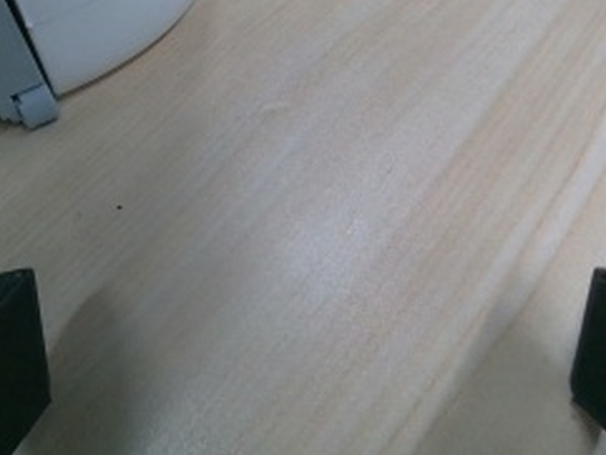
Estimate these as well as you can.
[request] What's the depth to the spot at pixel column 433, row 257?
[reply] Somewhere near 4 inches.
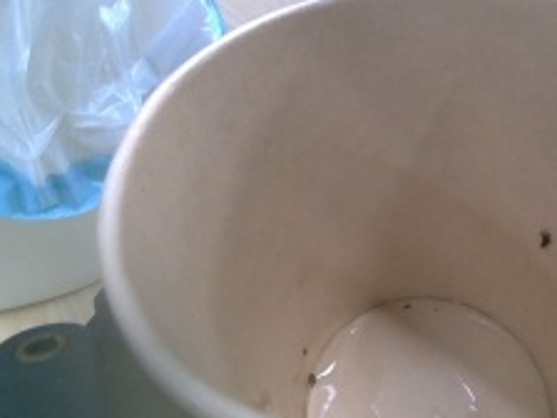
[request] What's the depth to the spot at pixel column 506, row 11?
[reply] Somewhere near 3 inches.
